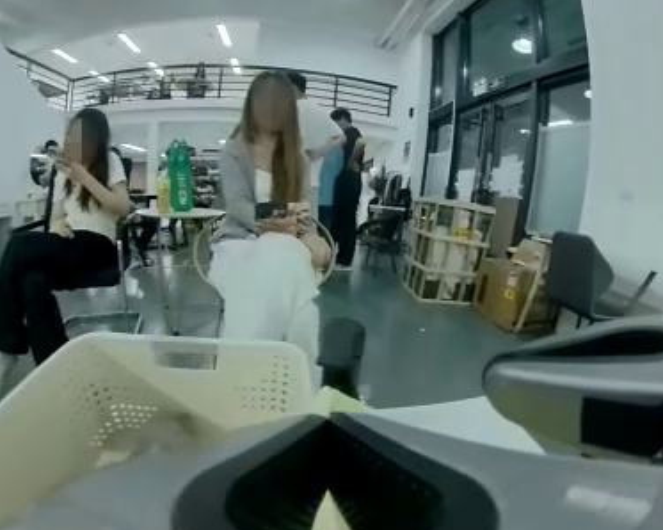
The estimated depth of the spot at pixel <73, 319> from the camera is 1.23 m.
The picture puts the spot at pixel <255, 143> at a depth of 0.92 m.
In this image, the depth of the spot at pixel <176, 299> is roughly 1.74 m.
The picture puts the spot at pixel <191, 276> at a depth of 2.23 m.
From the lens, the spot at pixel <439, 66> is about 4.10 m away.
